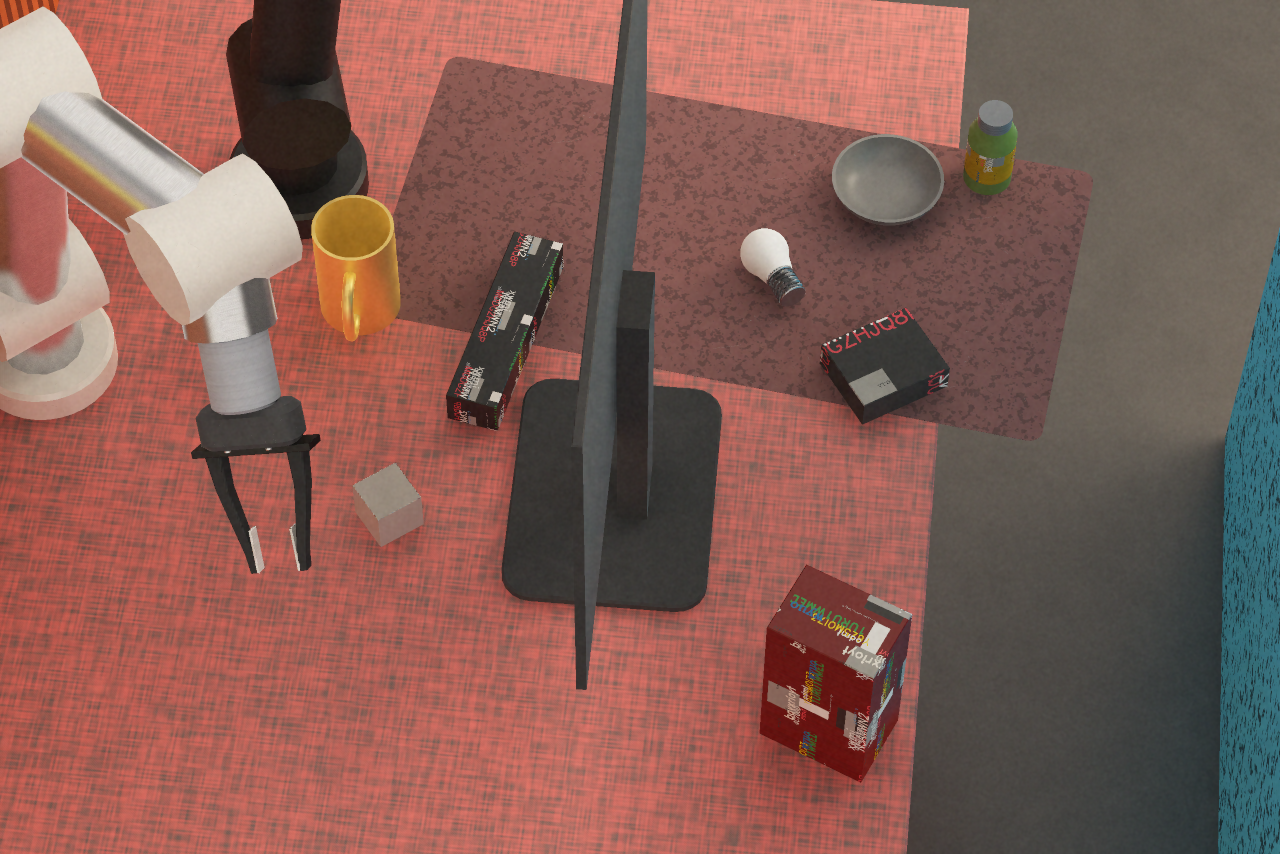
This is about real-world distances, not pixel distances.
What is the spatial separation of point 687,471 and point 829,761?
0.976ft

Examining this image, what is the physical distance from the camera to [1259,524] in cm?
335.7

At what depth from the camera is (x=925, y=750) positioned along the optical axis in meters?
3.507

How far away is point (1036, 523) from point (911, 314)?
2.401ft

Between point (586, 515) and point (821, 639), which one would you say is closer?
point (586, 515)

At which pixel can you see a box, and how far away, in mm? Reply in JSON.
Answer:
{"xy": [505, 331], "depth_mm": 2928}

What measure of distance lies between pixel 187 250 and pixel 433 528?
439mm

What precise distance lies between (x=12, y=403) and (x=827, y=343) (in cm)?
69.3

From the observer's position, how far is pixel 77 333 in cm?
289.8

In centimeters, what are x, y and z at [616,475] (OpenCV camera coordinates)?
(-2.0, 4.1, 287.7)

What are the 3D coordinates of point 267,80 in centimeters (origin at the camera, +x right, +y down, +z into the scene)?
(-31.4, -29.2, 289.4)

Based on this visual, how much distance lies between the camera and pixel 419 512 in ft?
9.326

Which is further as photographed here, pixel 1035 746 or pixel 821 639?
pixel 1035 746

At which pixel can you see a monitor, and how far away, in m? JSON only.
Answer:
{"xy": [650, 438], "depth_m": 2.804}

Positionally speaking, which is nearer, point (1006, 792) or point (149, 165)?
point (149, 165)

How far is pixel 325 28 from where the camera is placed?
2849 millimetres

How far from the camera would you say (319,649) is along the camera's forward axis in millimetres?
2792

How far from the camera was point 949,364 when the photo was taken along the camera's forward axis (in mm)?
2955

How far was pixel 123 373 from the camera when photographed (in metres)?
2.946
